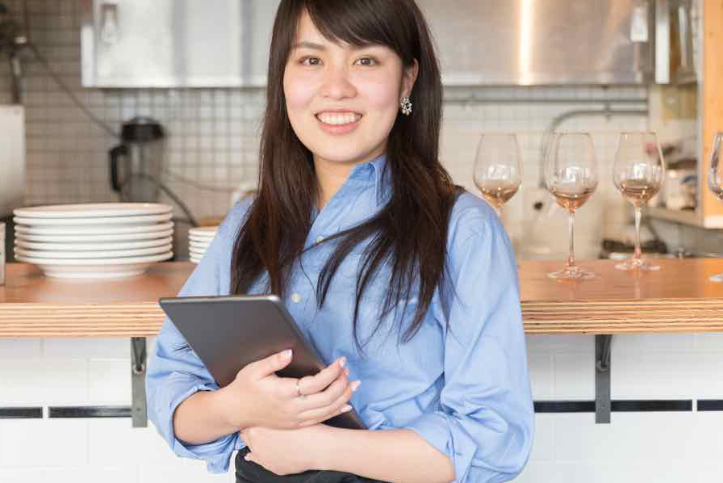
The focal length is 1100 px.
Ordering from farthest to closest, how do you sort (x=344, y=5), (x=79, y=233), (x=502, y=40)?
(x=502, y=40)
(x=79, y=233)
(x=344, y=5)

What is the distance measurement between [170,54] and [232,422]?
109 inches

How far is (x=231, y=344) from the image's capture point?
1.12 m

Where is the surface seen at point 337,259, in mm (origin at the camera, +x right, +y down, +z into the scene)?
(-27, 21, 1250)

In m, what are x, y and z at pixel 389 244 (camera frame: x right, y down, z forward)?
(0.03, 0.00, 1.23)

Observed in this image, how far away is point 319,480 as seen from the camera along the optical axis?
1.22m

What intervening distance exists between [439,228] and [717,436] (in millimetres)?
954

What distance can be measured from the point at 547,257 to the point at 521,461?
113 inches

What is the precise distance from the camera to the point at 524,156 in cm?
421

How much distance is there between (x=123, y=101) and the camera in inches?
167

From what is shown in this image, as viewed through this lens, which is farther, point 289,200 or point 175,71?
point 175,71

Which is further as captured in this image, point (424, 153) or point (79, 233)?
point (79, 233)

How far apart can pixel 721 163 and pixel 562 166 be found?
254 mm

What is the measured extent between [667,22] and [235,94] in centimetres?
161

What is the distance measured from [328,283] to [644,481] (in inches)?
36.8

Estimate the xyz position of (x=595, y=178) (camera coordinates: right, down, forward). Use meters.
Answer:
(0.37, -0.10, 1.76)

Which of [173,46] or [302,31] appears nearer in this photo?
[302,31]

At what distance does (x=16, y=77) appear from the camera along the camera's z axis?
14.0 ft

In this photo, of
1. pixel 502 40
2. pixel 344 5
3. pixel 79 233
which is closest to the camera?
pixel 344 5

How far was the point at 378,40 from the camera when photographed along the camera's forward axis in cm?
123

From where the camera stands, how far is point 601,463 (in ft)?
6.30

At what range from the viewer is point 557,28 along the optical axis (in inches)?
148

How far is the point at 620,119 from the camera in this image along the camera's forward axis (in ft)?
13.9
